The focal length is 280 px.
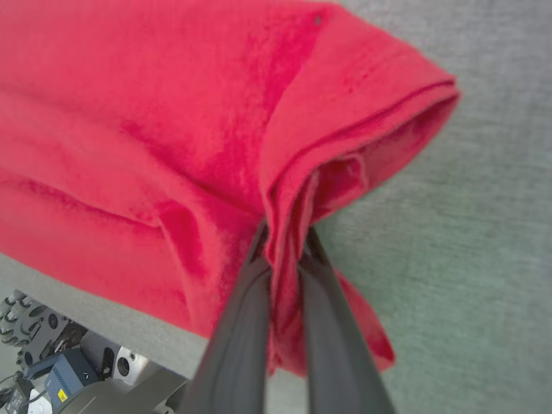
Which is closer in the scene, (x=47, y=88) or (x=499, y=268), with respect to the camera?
(x=499, y=268)

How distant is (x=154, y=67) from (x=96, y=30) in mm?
39

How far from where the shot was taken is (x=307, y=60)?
0.318 feet

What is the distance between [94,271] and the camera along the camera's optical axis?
0.512 ft

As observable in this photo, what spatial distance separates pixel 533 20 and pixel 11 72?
0.821ft

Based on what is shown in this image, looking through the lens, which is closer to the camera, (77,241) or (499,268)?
(499,268)

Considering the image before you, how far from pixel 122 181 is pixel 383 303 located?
0.406ft

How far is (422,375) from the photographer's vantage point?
10.1 cm

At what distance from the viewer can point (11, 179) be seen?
0.572 feet

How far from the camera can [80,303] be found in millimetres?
176

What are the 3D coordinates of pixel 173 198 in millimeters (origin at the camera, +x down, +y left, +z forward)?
(-4, 43, 121)

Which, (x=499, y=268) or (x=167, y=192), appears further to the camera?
(x=167, y=192)

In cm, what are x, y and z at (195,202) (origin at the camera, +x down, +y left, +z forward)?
(-0.2, 3.2, 11.5)

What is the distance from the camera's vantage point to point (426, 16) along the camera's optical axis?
0.286ft

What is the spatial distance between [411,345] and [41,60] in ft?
0.739

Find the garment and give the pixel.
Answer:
[144, 115]

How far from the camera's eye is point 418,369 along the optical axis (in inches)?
3.98

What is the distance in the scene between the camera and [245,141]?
0.363ft
